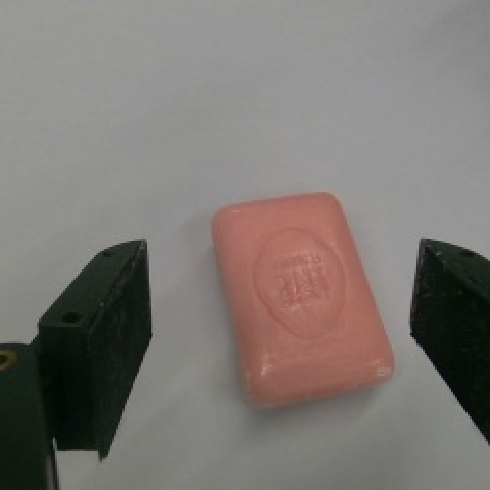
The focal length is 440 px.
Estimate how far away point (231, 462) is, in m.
0.15
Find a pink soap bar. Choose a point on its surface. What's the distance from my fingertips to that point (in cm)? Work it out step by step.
Where the fingertips would meet: pixel (275, 270), depth ≈ 11.2 cm
Pink soap bar: pixel (315, 348), depth ≈ 15.3 cm
Ahead = object depth - fingertip depth = 15.3 - 11.2 = 4.1 cm
Right of the fingertips ≈ 1.8 cm
Down from the fingertips ≈ 2.9 cm
Total distance = √(ahead² + right² + down²) = √(4.1² + 1.8² + 2.9²) = 5.3 cm
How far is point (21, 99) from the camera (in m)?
0.23
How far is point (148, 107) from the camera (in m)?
0.23
